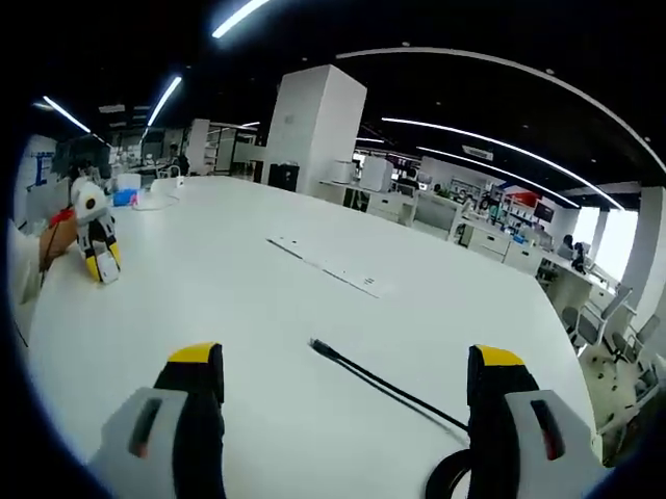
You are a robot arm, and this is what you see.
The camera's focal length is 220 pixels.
1. What's the depth of the surface at (503, 199) in this frame? Give it in cm.
Approx. 446.9 centimeters.
2. What's the distance from my viewpoint to the surface at (326, 439)? Give it in cm.
Approx. 12.6 centimeters.
3. How do the surface at (282, 426) and the surface at (231, 278) compare, which is closer to the camera?
The surface at (282, 426).
4. The surface at (388, 327) further away than the surface at (379, 181)?
No.
5. Length of the straight line joining the surface at (503, 199) and the surface at (531, 235)? Give it in cm.
Approx. 297.5 centimeters.
6. How far is the surface at (531, 235) from where the picture was taken? Give it in cm.
Approx. 218.7 centimeters.
